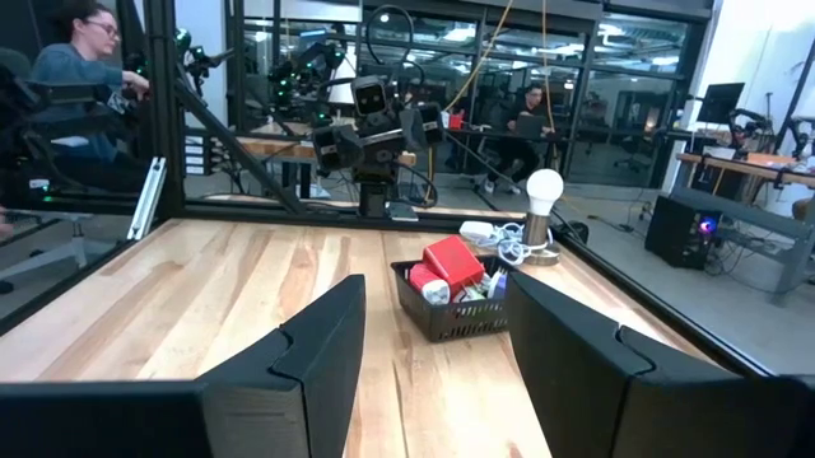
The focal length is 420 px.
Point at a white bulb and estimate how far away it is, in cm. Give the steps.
Location: (544, 183)
Edges: (545, 169), (545, 215)
Size in pixels = 215 − 169 = 46 px
Real size ≈ 7.7 cm
Depth = focal length × real size / size in pixels = 420 × 7.7 / 46 = 70.3 cm
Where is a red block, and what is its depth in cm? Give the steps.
Location: (448, 258)
Edges: (436, 243), (470, 285)
Size in pixels = √((470 − 436)² + (285 − 243)²) = 54 px
Real size ≈ 5.9 cm
Depth = focal length × real size / size in pixels = 420 × 5.9 / 54 = 45.9 cm
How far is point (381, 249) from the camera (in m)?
0.689
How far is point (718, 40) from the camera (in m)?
4.068
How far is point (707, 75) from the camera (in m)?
4.148
